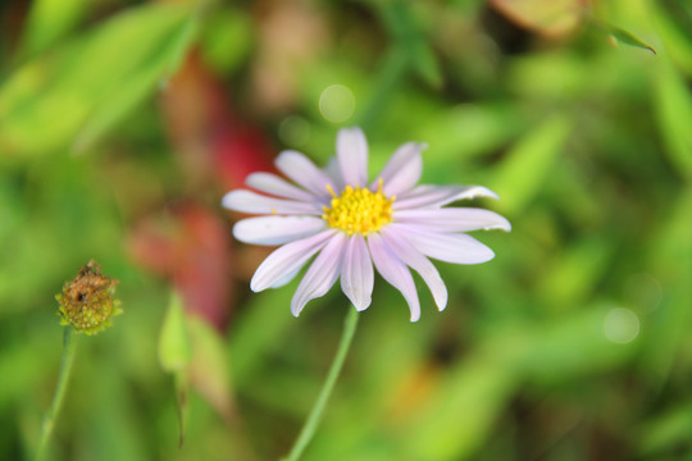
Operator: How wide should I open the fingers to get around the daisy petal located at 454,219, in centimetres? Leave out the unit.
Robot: 0.3
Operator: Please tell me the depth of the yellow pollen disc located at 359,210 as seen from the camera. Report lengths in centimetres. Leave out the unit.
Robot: 13.9
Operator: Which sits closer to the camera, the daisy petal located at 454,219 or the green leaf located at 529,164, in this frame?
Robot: daisy petal
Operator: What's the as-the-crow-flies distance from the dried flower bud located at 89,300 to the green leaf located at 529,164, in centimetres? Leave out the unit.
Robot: 8.6
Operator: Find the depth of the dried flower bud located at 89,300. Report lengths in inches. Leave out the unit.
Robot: 4.7
